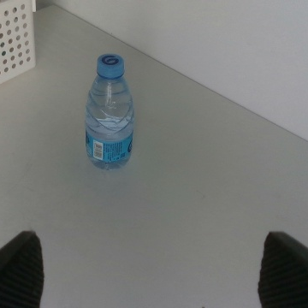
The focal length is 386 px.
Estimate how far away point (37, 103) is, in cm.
63.7
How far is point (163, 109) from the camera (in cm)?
64.9
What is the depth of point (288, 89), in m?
0.602
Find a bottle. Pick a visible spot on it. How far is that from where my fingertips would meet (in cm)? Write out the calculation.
Where the fingertips would meet: pixel (155, 256), depth ≈ 11.9 cm
Bottle: pixel (109, 116), depth ≈ 48.1 cm
Forward = object depth - fingertip depth = 48.1 - 11.9 = 36.2 cm
Right of the fingertips ≈ -3.6 cm
Down from the fingertips ≈ -7.8 cm
Straight-line distance = √(forward² + right² + down²) = √(36.2² + (-3.6)² + (-7.8)²) = 37.2 cm
